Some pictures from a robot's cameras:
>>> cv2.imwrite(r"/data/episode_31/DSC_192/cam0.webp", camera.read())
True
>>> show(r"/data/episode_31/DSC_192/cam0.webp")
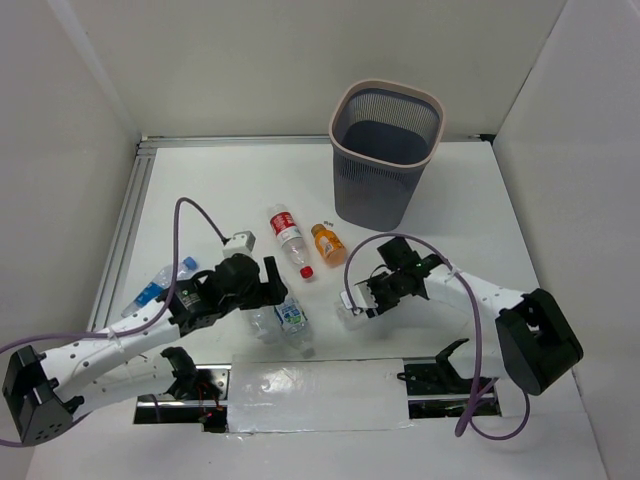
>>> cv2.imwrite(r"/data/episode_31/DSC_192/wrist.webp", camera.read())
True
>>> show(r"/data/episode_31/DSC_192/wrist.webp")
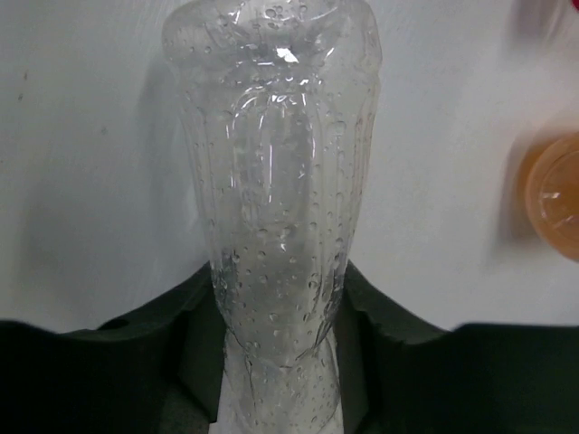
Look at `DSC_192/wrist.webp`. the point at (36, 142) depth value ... 12.5 cm
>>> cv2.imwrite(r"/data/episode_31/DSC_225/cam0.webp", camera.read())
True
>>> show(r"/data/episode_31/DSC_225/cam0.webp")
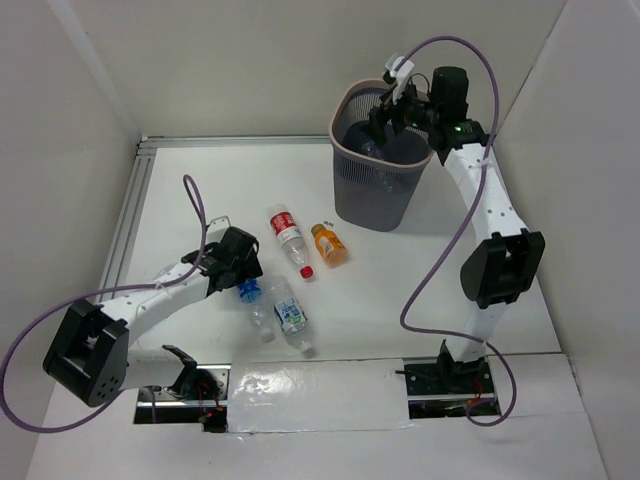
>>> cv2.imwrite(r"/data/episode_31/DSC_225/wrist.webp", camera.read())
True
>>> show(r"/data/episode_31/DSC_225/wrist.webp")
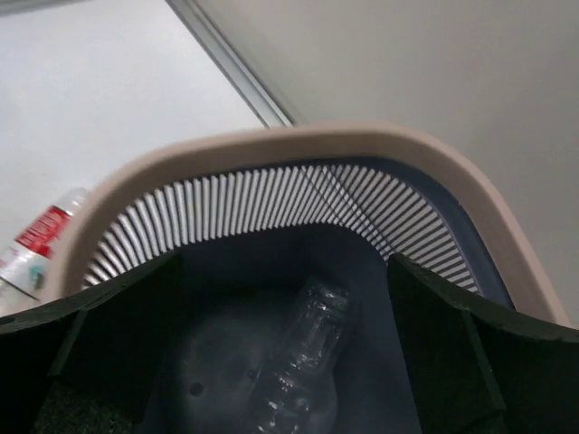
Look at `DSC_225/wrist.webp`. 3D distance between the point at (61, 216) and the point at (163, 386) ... 21.8 cm
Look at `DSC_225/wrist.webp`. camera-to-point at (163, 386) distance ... 36.2 cm
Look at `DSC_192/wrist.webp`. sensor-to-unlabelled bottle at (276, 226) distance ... 10.8 cm
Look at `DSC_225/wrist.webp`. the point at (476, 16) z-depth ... 31.0 cm
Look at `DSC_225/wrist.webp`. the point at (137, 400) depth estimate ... 10.8 cm
